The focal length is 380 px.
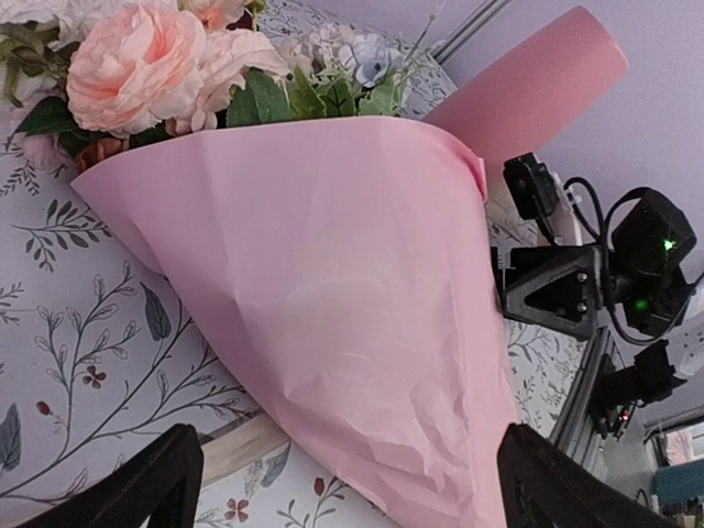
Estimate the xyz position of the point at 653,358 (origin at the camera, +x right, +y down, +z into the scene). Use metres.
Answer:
(0.479, 0.155, 0.439)

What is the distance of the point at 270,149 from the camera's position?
0.153 m

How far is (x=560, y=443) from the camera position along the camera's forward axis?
376mm

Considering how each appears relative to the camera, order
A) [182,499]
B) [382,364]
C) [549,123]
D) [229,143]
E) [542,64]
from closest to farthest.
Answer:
[182,499] < [229,143] < [382,364] < [542,64] < [549,123]

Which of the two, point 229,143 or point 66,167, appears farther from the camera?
point 66,167

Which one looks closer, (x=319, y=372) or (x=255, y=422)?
(x=319, y=372)

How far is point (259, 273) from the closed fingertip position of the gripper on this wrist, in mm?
83

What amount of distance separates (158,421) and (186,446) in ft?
0.335

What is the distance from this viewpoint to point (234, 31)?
0.168 m

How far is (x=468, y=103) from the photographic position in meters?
0.371

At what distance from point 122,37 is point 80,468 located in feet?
0.653

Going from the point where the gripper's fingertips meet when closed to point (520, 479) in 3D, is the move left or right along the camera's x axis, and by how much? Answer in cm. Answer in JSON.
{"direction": "right", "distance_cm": 4.4}

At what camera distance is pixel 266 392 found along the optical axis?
6.51 inches

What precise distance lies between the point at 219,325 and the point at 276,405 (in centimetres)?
4.7

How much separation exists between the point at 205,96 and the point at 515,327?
40.6 centimetres

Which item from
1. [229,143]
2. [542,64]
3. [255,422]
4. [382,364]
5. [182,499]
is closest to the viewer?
[182,499]

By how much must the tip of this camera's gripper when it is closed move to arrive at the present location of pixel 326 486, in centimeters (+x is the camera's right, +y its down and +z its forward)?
(-1.4, 8.7, 10.7)

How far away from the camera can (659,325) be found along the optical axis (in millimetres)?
277

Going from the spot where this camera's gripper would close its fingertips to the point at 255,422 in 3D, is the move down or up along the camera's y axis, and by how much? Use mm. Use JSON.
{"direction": "down", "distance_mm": 42}

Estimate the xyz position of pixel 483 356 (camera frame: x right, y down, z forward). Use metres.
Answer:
(0.073, 0.053, 0.191)

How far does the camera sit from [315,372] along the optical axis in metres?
0.160

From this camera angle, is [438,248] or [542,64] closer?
[438,248]

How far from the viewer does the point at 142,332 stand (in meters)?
0.181

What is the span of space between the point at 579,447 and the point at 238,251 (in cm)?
50.9

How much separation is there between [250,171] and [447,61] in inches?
32.91

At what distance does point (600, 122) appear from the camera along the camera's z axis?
1.985 ft

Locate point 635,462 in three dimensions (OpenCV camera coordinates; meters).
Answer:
(0.572, 0.405, 0.519)
